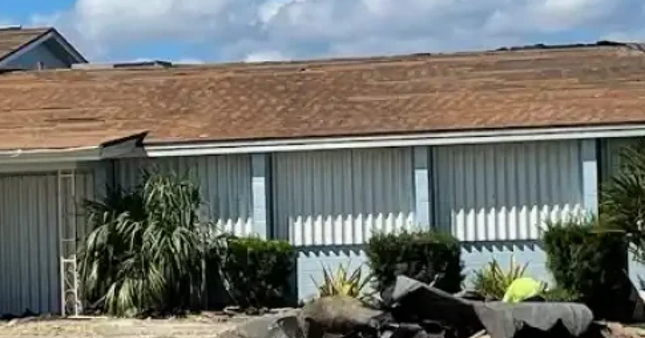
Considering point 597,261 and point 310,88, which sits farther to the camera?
point 310,88

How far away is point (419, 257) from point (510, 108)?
10.1 ft

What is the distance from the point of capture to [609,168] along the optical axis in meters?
29.9

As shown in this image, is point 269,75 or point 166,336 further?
point 269,75

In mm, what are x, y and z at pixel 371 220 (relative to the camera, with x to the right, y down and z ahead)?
(785, 819, 30862)

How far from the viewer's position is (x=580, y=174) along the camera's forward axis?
98.4 feet

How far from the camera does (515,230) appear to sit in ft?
98.9

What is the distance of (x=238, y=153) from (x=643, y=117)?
6.41 meters

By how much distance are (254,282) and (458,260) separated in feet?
10.5

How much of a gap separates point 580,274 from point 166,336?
249 inches

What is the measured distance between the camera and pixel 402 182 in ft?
101

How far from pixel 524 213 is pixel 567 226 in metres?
1.38

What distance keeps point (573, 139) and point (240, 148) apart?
5276 mm

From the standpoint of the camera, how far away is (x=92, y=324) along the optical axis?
28654mm

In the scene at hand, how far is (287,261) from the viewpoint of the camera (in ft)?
100

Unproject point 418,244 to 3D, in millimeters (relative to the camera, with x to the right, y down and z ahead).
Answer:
(1451, 1141, 29308)

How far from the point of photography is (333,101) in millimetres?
32465

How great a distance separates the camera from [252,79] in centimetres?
3481

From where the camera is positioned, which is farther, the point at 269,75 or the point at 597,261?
the point at 269,75

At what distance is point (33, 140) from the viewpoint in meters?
30.9

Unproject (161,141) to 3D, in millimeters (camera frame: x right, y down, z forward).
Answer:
(-2606, -442, 31213)
